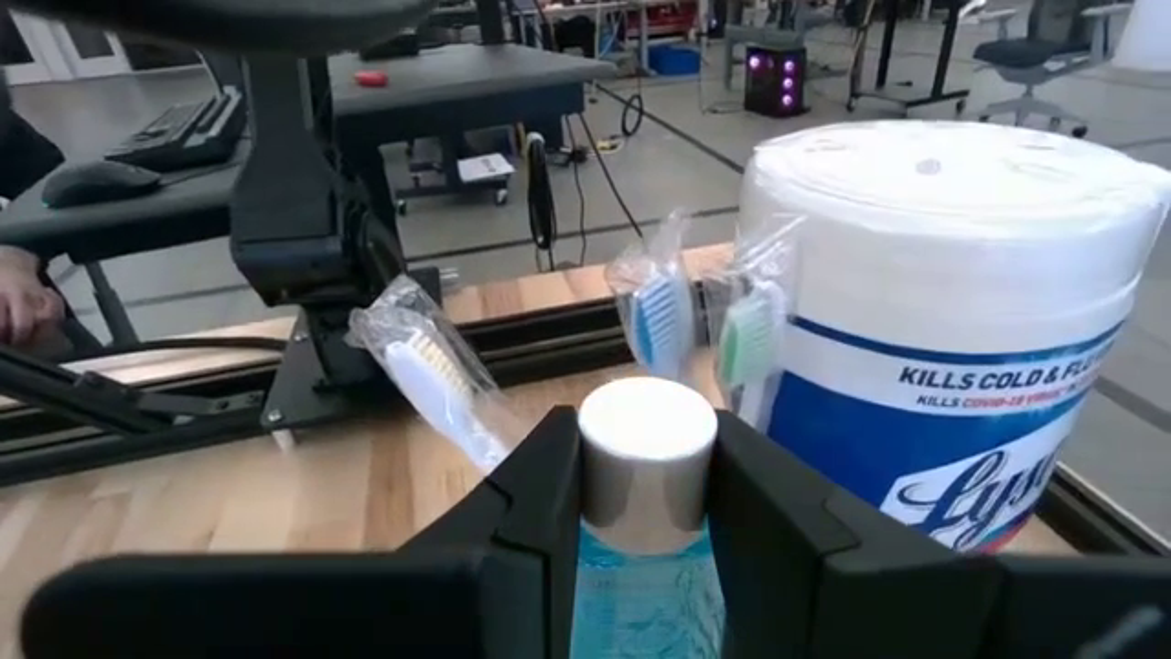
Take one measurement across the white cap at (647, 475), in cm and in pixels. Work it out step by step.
Physical size ~ 2.8 cm
Edges: (647, 378), (647, 553)
Size in the image = 553 - 378 = 175 px
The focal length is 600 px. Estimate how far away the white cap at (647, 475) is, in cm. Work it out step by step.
Distance = focal length * physical size / size in the image = 600 * 2.8 / 175 = 9.6 cm
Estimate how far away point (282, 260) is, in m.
0.351
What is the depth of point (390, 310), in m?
0.191
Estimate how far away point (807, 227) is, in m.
0.158
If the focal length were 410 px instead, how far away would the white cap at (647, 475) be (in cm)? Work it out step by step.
Distance = focal length * physical size / size in the image = 410 * 2.8 / 175 = 6.6 cm
